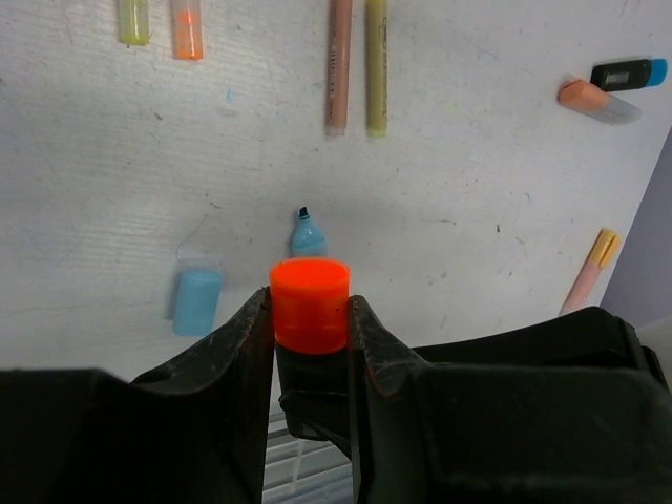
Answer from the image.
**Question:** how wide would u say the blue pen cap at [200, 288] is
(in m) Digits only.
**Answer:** 0.024

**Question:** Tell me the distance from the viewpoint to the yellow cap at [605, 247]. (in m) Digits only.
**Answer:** 0.485

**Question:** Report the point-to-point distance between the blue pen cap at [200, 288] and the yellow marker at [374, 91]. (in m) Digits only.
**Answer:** 0.165

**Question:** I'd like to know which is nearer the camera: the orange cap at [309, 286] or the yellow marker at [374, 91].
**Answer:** orange cap

